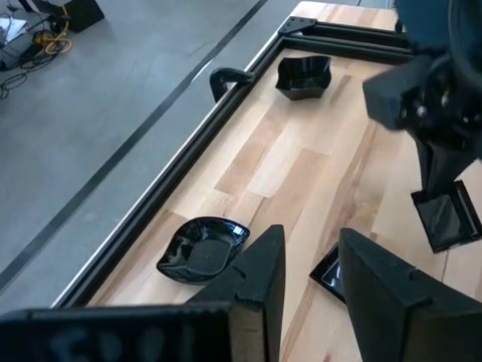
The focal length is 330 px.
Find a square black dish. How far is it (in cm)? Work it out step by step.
Pixel: (448, 215)
Endpoints: (440, 194), (459, 245)
Size in pixels = sqrt((459 - 440)^2 + (245 - 194)^2) = 54 px
Physical size: about 5.1 cm
Distance from the camera = focal length * physical size / size in pixels = 330 * 5.1 / 54 = 31.2 cm
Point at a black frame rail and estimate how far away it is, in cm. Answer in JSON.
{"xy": [349, 41], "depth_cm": 60.4}
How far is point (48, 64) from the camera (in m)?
2.399
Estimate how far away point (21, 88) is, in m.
2.260
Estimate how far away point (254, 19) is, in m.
2.427
